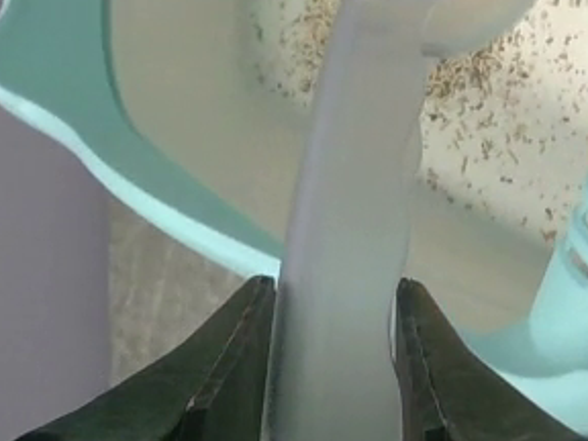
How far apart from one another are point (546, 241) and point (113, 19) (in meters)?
0.303

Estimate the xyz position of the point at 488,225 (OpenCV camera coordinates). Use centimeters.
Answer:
(9.9, 0.2, 40.1)

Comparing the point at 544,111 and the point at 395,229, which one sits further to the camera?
the point at 544,111

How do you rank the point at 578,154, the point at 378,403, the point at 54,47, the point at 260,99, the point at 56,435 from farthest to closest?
the point at 260,99 > the point at 54,47 > the point at 578,154 > the point at 378,403 > the point at 56,435

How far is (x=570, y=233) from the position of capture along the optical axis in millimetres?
255

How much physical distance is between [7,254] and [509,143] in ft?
1.871

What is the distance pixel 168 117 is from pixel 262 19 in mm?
94

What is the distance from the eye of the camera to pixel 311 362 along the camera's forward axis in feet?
0.452

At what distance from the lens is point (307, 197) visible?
151 mm

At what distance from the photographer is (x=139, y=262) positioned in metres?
0.763

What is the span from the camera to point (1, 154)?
77.8 cm

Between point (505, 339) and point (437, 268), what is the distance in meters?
0.125

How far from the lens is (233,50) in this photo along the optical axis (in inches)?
22.13

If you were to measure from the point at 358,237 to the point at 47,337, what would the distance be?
2.478 ft

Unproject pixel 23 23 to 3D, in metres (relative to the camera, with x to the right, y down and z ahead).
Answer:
(-0.155, -0.114, 0.471)

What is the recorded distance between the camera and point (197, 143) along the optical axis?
1.671ft

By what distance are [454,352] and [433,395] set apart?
0.015 m

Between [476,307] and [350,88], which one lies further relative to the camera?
[476,307]

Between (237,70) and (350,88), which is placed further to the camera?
(237,70)

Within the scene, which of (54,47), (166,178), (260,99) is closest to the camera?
(166,178)

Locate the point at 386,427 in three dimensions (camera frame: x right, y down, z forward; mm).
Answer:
(15, 34, 133)

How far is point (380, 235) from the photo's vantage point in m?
0.147

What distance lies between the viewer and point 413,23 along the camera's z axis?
0.553 ft
